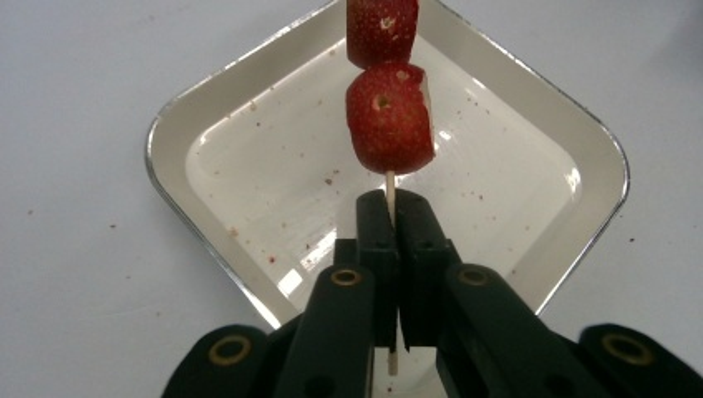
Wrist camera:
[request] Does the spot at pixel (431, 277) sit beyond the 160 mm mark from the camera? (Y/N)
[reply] N
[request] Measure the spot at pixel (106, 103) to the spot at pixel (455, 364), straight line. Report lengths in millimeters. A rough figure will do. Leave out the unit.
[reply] 174
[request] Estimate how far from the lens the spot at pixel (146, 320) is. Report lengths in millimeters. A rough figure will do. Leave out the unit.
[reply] 126
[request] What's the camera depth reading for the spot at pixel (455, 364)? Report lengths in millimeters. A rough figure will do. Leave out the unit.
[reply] 69
